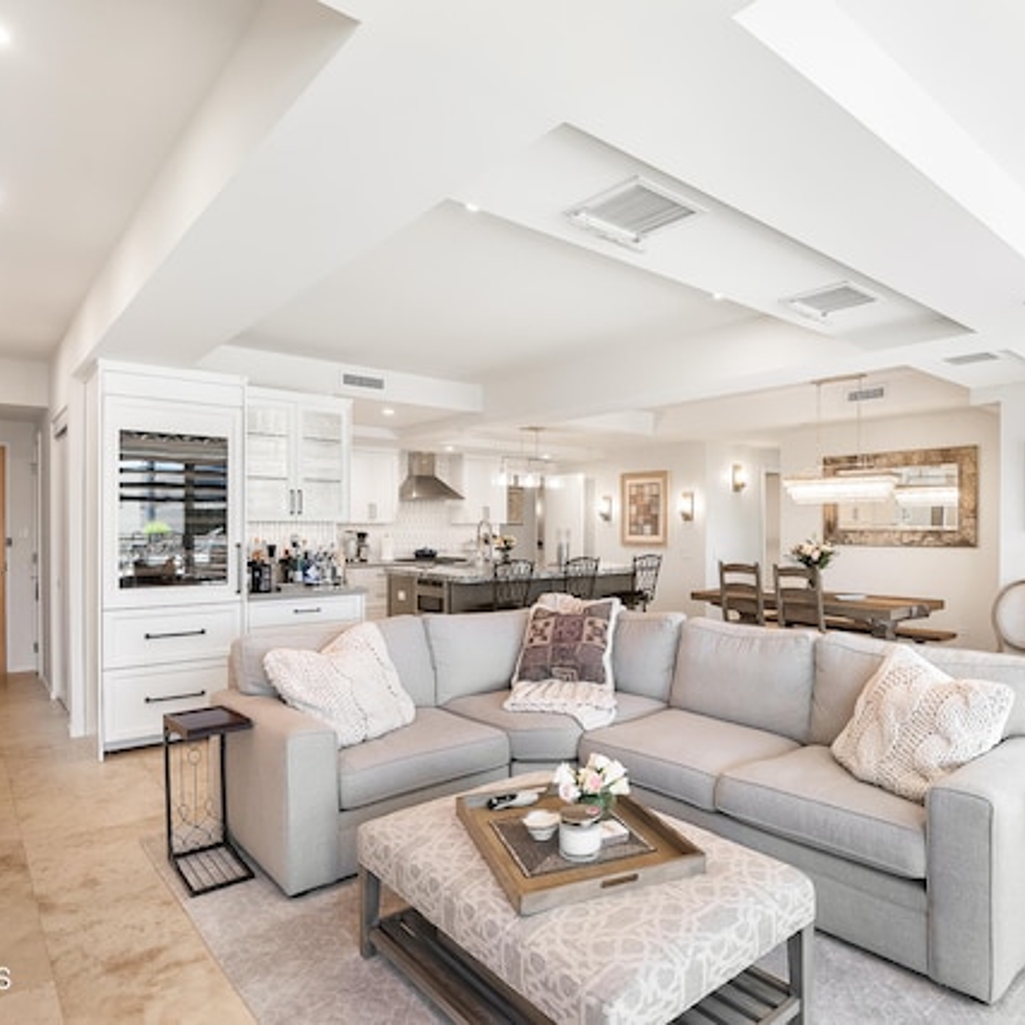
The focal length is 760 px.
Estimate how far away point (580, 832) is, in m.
2.045
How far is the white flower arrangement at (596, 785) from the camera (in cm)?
215.6
